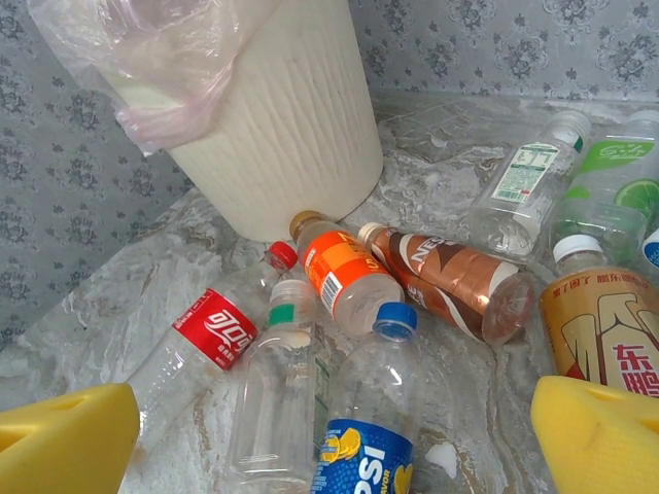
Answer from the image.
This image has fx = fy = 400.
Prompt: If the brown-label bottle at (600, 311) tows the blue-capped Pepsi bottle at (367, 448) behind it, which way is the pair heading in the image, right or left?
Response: Right

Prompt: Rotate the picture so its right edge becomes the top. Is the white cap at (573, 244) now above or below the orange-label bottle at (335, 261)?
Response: Above

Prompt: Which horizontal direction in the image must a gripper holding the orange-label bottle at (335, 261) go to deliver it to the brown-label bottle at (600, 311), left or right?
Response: Right

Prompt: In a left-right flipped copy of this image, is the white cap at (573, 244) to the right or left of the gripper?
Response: Left

